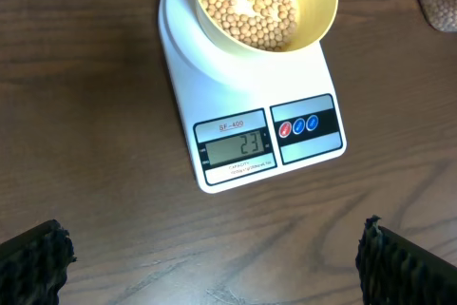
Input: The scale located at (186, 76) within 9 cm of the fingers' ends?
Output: nope
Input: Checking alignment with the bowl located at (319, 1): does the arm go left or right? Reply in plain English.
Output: That's right.
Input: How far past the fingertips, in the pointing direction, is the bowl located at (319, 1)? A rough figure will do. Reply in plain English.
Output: 21 cm along the approach axis.
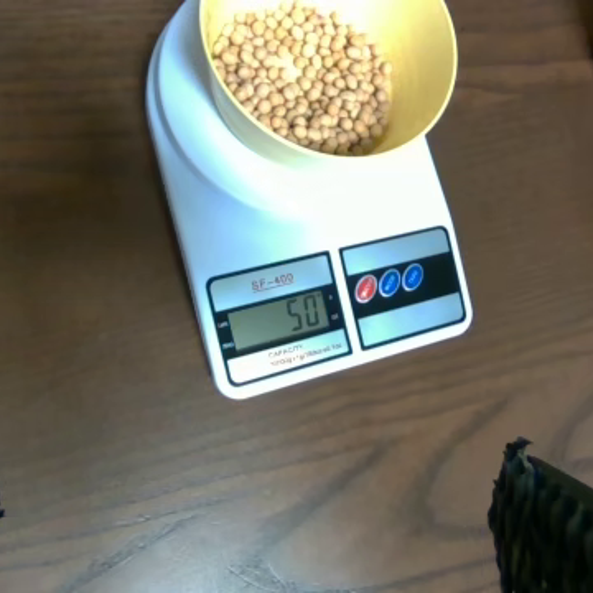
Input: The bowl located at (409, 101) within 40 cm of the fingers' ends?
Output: yep
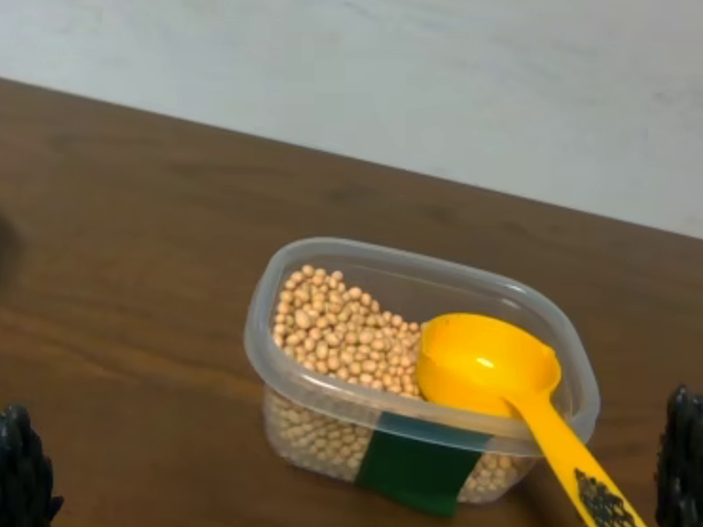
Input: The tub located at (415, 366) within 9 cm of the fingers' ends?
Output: nope
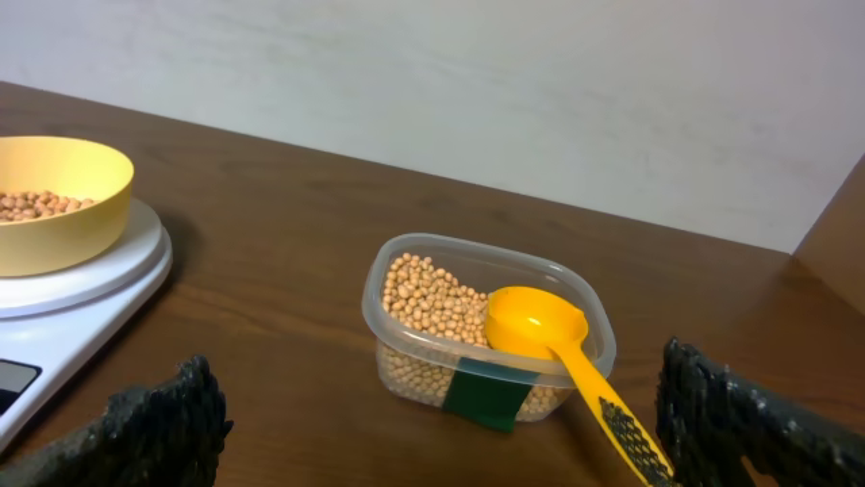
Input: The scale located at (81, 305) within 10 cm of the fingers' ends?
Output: nope
